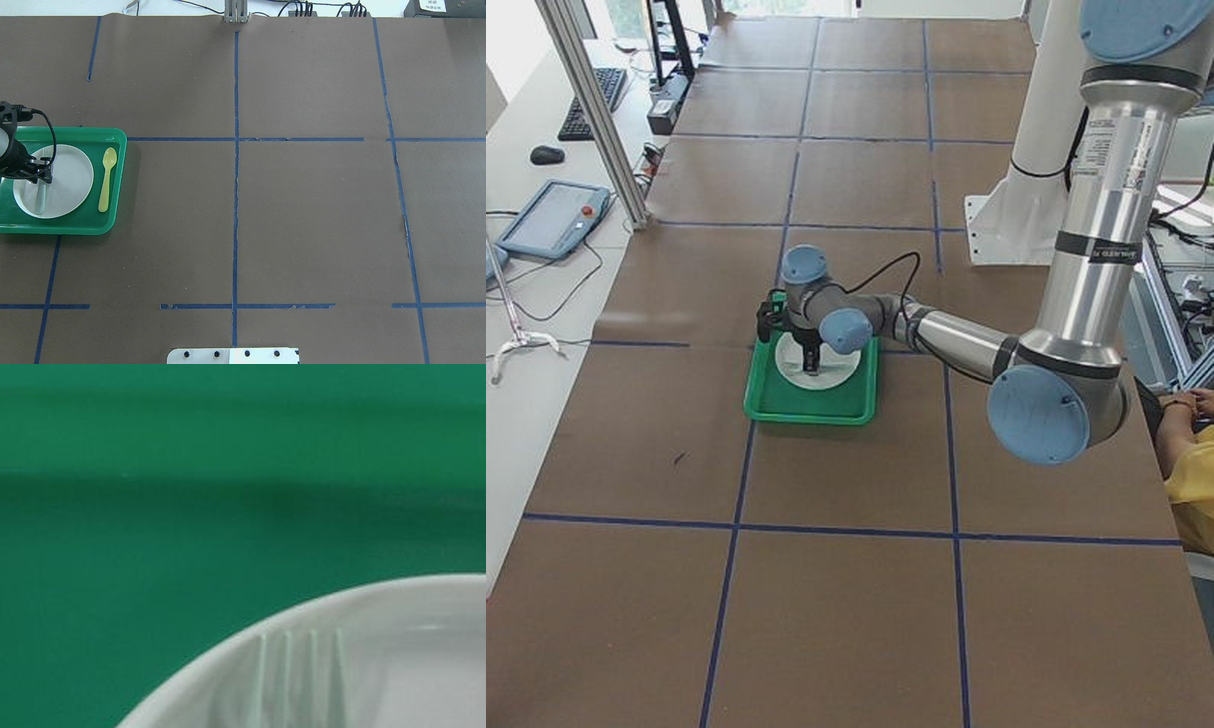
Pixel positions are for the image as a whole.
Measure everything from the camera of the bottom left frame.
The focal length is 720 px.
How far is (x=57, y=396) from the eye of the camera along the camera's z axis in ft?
0.436

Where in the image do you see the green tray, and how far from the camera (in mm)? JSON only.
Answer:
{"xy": [60, 609], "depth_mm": 160}

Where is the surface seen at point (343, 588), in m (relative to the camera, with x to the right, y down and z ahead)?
(0.023, 0.010, 0.162)

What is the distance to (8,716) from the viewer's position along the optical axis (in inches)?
6.24

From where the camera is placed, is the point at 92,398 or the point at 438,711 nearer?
the point at 92,398

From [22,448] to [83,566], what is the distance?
0.094 ft

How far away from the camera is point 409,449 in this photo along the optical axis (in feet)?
0.485

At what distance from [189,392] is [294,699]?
0.214 feet

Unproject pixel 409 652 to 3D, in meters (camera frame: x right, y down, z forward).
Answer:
(0.036, 0.023, 0.152)

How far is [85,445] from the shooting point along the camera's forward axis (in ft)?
0.494

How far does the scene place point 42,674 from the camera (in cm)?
15.9

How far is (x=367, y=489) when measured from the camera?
163 mm

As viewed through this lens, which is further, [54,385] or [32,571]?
[32,571]

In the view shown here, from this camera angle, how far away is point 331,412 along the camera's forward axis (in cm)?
13.5

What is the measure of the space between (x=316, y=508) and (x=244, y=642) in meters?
0.040

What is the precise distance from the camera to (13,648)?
160 mm

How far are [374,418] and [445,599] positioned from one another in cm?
3.9
